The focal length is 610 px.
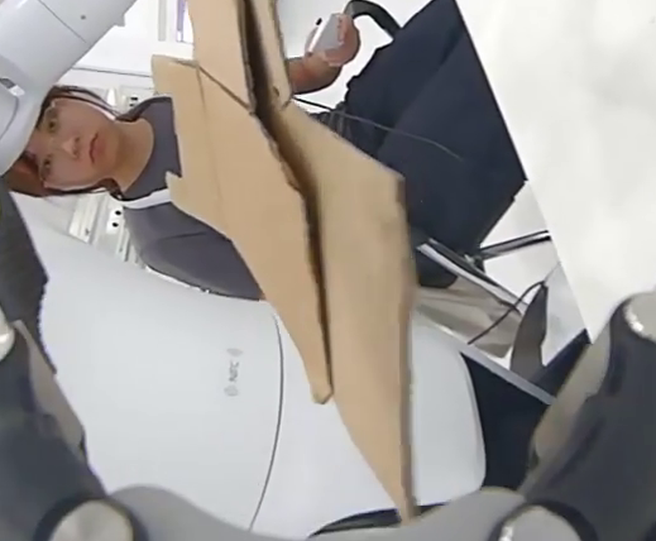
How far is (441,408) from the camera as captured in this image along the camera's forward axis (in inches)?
21.86

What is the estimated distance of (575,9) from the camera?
0.416 m

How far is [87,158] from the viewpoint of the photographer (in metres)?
0.935

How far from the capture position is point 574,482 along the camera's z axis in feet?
0.234

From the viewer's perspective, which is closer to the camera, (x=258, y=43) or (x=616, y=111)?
(x=258, y=43)

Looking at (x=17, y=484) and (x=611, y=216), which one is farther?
(x=611, y=216)

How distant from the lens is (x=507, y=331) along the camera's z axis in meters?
1.095

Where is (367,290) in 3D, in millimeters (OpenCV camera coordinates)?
(7, 3, 125)

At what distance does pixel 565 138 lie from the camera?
17.55 inches

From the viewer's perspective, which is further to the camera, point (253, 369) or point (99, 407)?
point (253, 369)

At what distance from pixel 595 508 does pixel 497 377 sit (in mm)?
775

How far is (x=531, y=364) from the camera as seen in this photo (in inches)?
37.54

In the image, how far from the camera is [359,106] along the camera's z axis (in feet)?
3.358

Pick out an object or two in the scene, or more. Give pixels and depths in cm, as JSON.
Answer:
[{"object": "carton", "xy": [297, 204], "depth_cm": 14.2}]

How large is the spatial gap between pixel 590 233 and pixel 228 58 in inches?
13.55

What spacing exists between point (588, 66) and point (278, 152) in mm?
349

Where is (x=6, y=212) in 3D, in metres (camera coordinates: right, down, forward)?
(-0.056, -0.010, 0.104)

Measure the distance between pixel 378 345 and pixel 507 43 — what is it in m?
0.489
